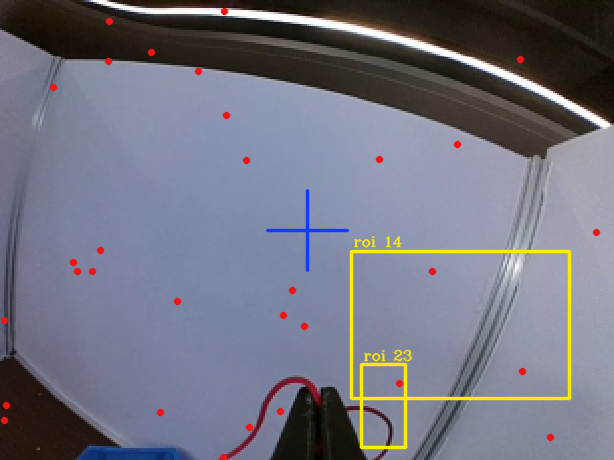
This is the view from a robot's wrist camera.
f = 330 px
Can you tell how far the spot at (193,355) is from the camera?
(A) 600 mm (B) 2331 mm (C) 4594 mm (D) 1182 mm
A
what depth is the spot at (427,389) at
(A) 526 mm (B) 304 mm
A
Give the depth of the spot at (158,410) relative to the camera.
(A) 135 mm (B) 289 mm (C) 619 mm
C
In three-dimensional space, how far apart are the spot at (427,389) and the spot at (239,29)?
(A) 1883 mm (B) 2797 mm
B
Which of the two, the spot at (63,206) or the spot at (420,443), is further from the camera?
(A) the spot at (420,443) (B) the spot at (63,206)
B
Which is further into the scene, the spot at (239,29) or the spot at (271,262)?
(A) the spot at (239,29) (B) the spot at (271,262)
A
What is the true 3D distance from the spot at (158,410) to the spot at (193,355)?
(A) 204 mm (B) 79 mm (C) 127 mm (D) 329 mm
A
